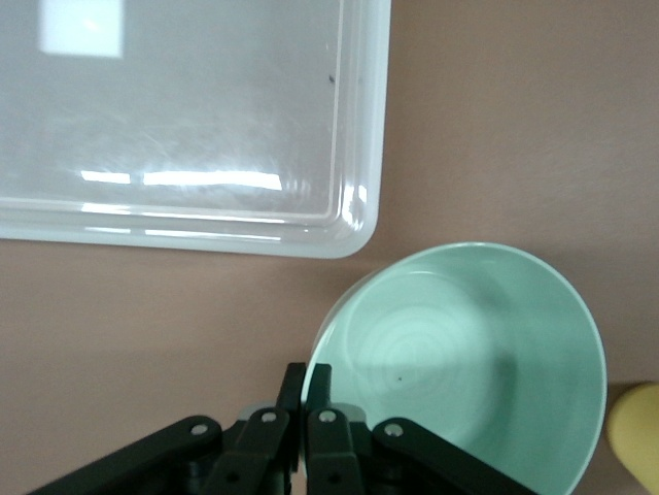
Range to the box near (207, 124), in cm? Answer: Close to 22.8 cm.
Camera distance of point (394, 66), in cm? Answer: 22.5 cm.
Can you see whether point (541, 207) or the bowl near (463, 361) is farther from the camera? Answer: Farther: point (541, 207)
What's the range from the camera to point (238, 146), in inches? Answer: Its depth is about 9.0 in.
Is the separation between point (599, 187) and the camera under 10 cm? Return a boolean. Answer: False
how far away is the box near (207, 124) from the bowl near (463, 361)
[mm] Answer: approx 189 mm
